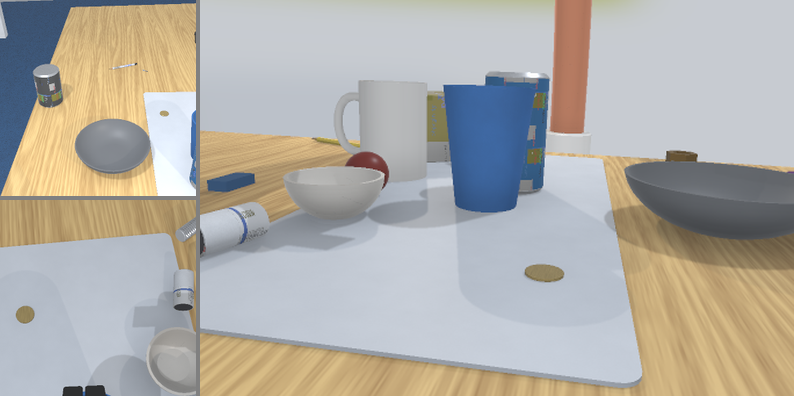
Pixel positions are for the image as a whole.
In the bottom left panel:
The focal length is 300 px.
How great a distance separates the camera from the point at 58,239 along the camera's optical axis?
0.442 metres

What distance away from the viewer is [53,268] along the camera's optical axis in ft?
1.378

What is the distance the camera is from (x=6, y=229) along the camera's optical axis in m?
0.445

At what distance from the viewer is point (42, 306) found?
15.63 inches

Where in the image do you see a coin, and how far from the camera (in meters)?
[25,314], 0.389 meters

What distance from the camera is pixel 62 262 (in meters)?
0.425

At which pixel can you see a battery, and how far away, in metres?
[183, 290], 0.387 metres

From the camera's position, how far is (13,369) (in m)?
0.363

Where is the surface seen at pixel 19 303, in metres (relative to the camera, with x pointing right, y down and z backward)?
(-0.108, 0.007, -0.398)

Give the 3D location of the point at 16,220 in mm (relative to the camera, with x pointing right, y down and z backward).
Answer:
(-124, -118, -452)

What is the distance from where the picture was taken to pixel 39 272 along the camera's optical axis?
41.7 centimetres

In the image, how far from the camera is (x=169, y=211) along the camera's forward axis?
470mm

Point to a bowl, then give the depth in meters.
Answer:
(180, 361), 0.372 meters
